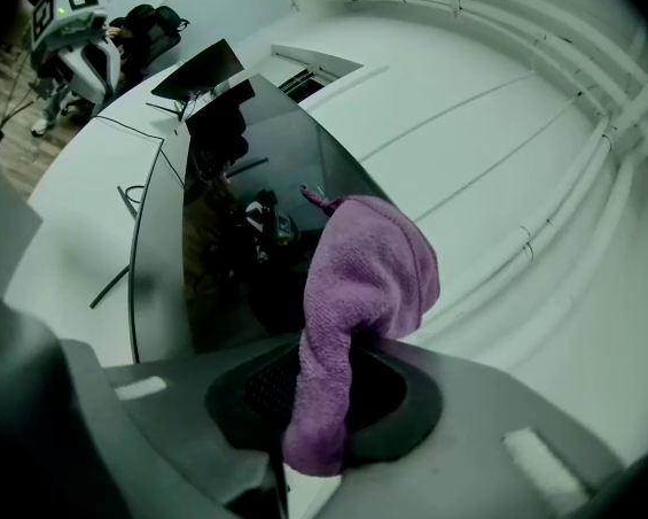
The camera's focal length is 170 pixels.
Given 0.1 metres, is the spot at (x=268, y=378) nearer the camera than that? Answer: yep
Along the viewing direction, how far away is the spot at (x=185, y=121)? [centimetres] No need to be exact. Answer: 68
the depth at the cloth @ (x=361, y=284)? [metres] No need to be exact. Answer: 0.09
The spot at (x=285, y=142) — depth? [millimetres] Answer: 177
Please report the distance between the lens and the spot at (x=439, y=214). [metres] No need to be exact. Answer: 0.46
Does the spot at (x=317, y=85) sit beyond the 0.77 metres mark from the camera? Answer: yep
